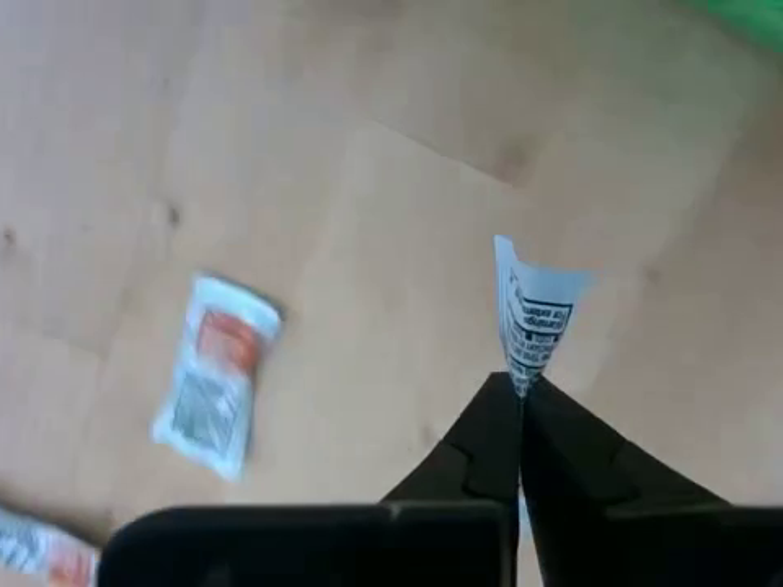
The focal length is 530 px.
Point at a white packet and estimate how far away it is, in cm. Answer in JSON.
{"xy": [234, 320], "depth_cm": 15.5}
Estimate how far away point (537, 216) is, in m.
0.146
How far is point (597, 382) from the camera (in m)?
0.161
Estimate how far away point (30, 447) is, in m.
0.175
